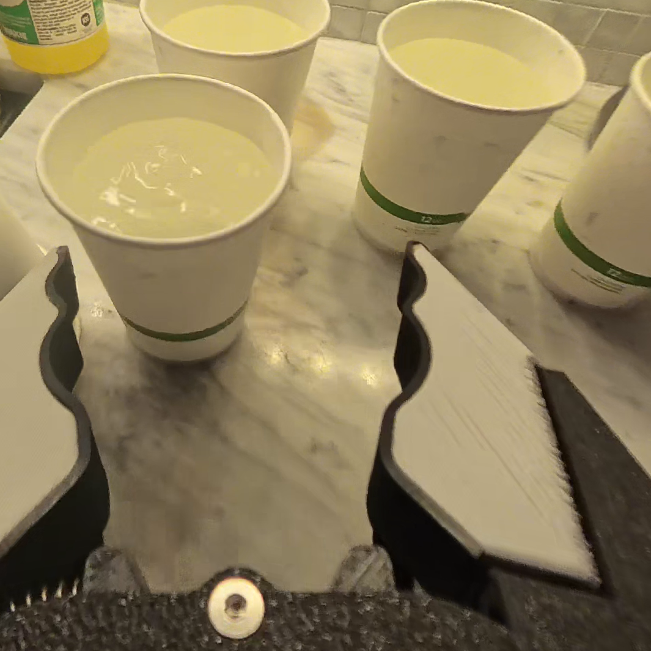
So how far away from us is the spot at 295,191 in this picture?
31.2 cm
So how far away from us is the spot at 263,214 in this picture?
15.6 cm
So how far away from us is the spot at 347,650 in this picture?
5.2 cm
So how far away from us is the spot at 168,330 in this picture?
20.0 cm
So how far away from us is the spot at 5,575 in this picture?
5.7 cm
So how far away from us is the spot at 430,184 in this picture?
24.5 cm
